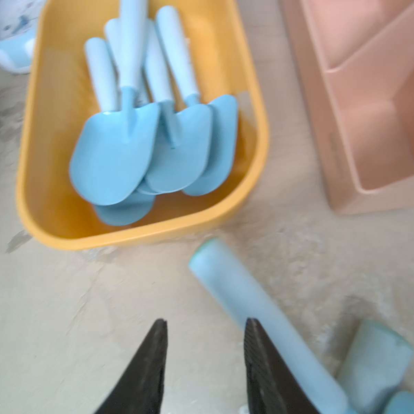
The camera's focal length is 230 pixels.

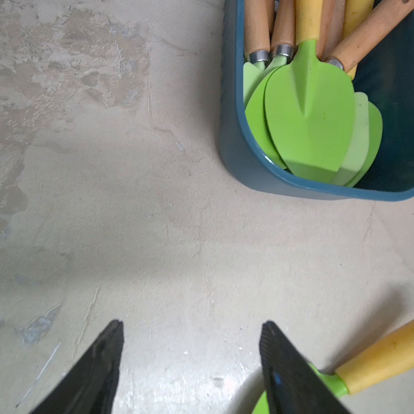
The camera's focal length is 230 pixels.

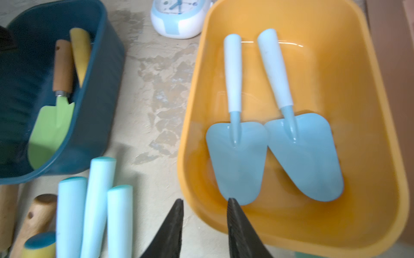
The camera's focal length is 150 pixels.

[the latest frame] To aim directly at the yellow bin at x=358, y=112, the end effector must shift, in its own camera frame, up.
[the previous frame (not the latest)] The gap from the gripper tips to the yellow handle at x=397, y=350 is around 0.193m.
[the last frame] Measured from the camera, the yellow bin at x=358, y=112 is 0.137m away.
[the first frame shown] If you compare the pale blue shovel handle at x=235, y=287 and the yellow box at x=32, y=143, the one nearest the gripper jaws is the pale blue shovel handle.
